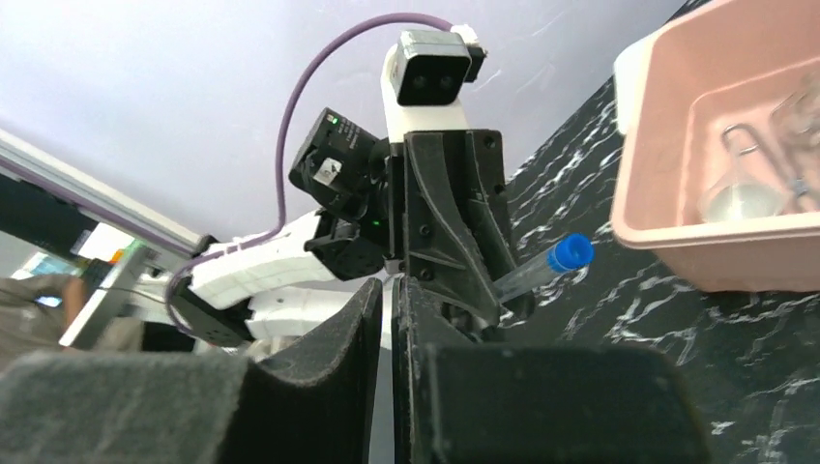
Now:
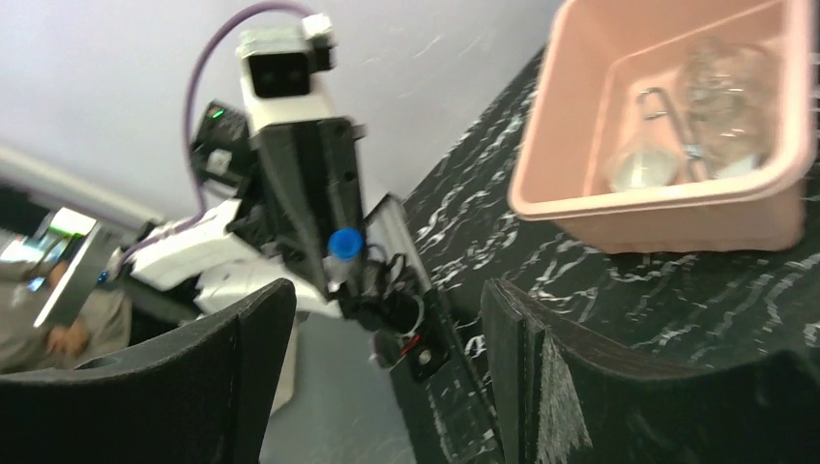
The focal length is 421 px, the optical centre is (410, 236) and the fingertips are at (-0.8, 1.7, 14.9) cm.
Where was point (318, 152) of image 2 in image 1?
[462, 163]
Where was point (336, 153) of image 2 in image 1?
[483, 165]
